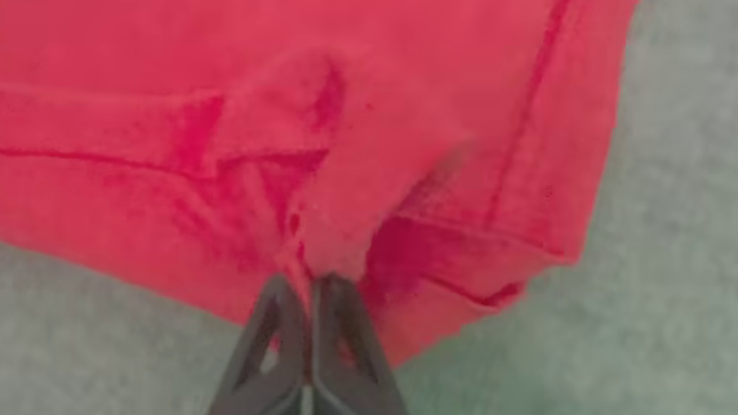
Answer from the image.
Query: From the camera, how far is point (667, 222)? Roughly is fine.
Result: Roughly 136 millimetres
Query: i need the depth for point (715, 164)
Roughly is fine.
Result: Roughly 141 millimetres
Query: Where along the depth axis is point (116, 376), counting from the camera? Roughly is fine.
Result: Roughly 124 millimetres
